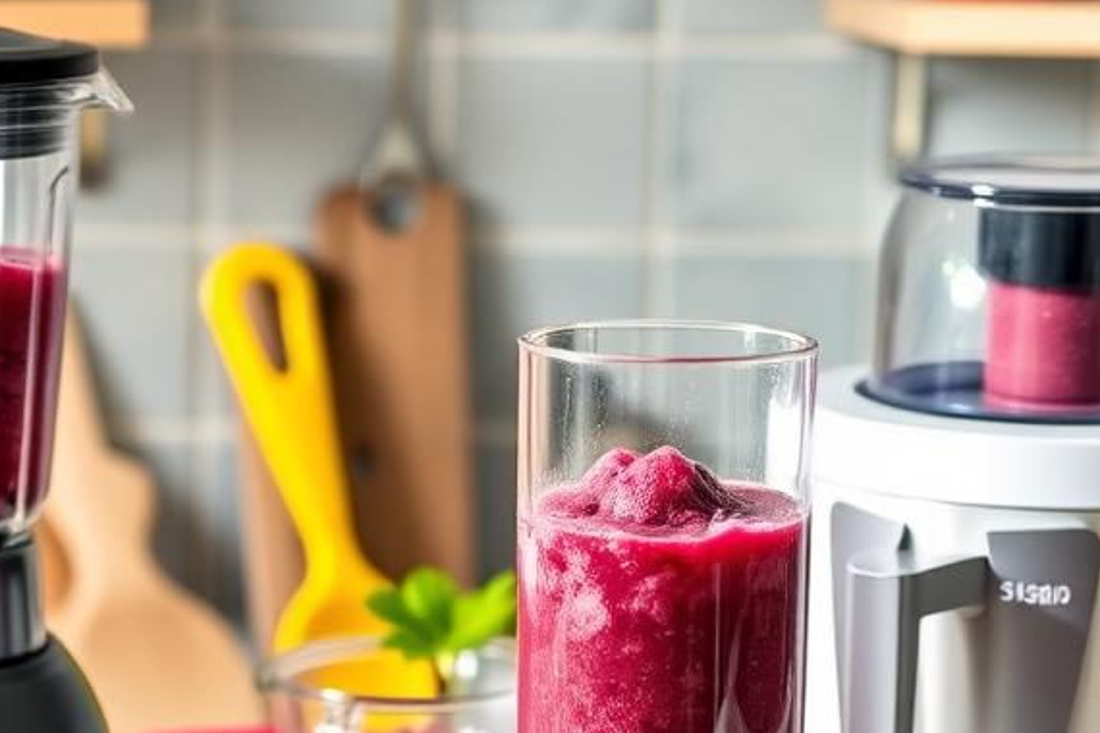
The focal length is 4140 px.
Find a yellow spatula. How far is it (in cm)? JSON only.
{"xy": [302, 452], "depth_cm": 174.0}
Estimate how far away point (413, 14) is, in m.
1.751
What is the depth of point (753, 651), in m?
1.125
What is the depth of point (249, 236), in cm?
178.2
